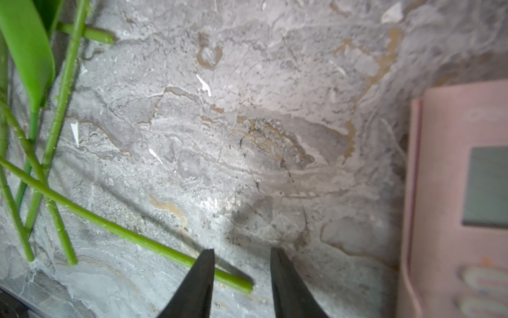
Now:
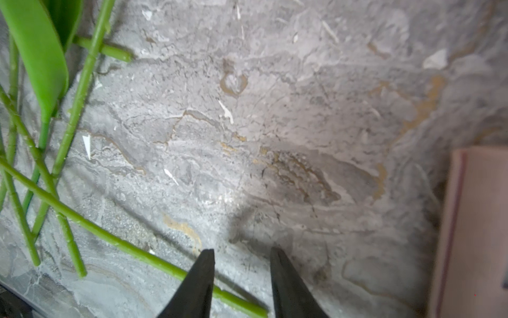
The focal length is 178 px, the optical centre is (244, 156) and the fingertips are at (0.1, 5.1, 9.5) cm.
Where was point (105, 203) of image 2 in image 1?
[95, 190]
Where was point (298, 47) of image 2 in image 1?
[266, 14]
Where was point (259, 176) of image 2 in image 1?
[238, 146]
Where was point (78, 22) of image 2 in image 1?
[61, 7]
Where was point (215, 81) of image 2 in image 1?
[192, 55]
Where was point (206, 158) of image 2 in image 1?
[187, 133]
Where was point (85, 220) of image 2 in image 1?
[79, 208]
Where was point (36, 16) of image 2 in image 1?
out of view
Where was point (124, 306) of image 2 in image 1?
[116, 295]
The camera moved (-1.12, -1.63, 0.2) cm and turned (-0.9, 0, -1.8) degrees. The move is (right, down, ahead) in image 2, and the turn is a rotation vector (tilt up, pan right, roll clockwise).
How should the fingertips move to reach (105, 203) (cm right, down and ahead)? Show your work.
Match in image 1: (95, 190)
Lens distortion: small
Without the rotation = (95, 190) rotated by (0.9, 0, 1.8) degrees = (94, 182)
Parallax in y = 182 − 203 = -21 px
Pixels from centre = 182 − 156 = 26 px
Depth = (focal length × move down − pixels from centre × move ahead) / parallax = (178 × (-1.63) − 26 × 0.2) / (-21) = (-290.14 − 5.2) / (-21) = -295.34 / (-21) = 14.1 cm
Right of the camera ≈ -11.0 cm
Down from the camera ≈ 3.4 cm
From the fingertips = (right, down, depth) − fingertips = (-11.0, 3.4, 14.1) − (0.1, 5.1, 9.5) = (-11.1, -1.7, 4.6) cm
Would the fingertips close on that exact spot? no
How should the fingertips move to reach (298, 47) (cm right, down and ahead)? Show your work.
Match in image 1: (266, 14)
Lens distortion: small
Without the rotation = (266, 14) rotated by (0.9, 0, 1.8) degrees = (271, 10)
Parallax in y = 10 − 47 = -37 px
Pixels from centre = 10 − 156 = -146 px
Depth = (focal length × move down − pixels from centre × move ahead) / parallax = (178 × (-1.63) − (-146) × 0.2) / (-37) = (-290.14 − (-29.2)) / (-37) = -260.94 / (-37) = 7.1 cm
Right of the camera ≈ 2.2 cm
Down from the camera ≈ -4.0 cm
From the fingertips = (right, down, depth) − fingertips = (2.2, -4.0, 7.1) − (0.1, 5.1, 9.5) = (2.1, -9.1, -2.4) cm
Would the fingertips close on that exact spot? no
